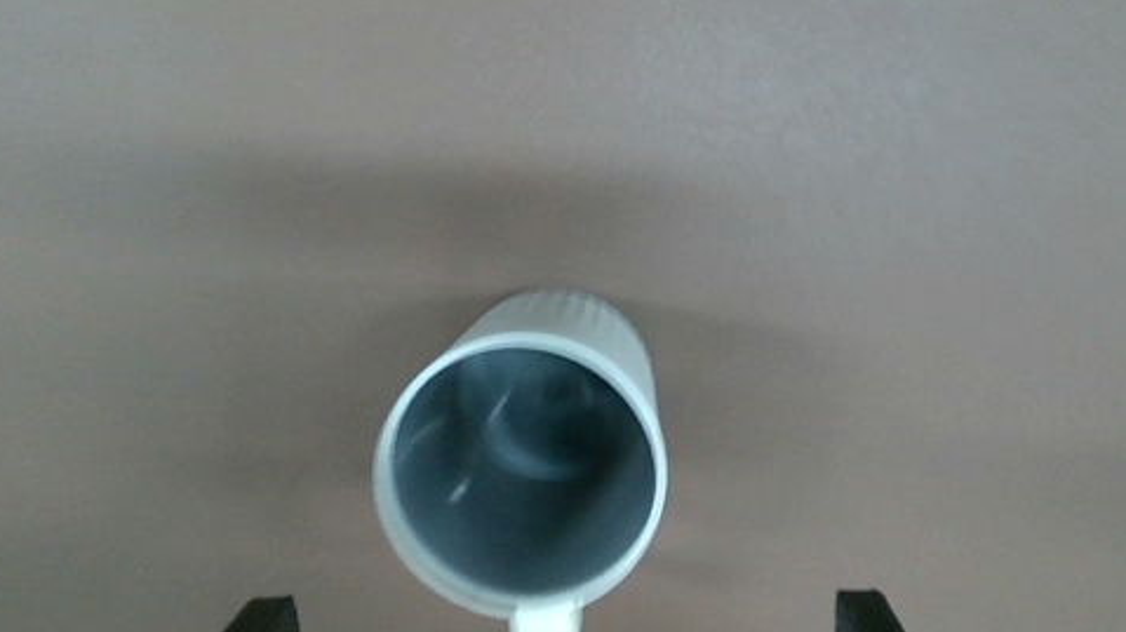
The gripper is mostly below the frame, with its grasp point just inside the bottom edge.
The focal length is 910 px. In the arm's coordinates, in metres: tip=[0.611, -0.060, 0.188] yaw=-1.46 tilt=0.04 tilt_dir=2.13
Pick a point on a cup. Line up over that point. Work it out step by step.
Cup: at (520, 449)
Spot straight below the gripper: (611, 379)
Offset right in the image ~ -0.034 m
Offset up in the image ~ -0.027 m
Image right, in the arm's axes = (cos(yaw), sin(yaw)) = (cos(-1.46), sin(-1.46)) = (0.111, -0.994)
Image up, in the arm's axes = (-sin(yaw), cos(yaw)) = (0.994, 0.111)
Move = offset right * image right + offset up * image up = -0.034 * (0.111, -0.994) + (-0.027) * (0.994, 0.111) = (-0.031, 0.031) m
New position = tip + move = (0.611, -0.060) + (-0.031, 0.031) = (0.580, -0.029) m
Distance to move = sqrt((-0.031)**2 + 0.031**2) = 0.044 m
Lined up before moving (within 0.02 m)? 0.044 >= 0.02, so no
